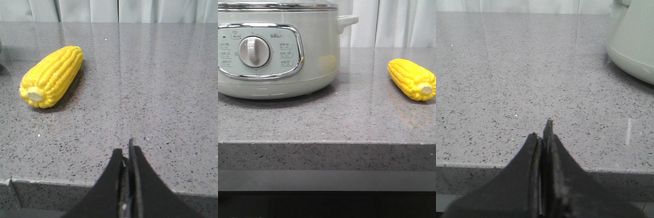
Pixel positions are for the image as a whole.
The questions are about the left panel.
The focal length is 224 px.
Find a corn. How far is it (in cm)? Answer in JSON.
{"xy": [52, 77], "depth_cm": 27.0}
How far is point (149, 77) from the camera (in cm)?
36.5
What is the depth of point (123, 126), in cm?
25.2
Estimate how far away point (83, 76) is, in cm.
37.1
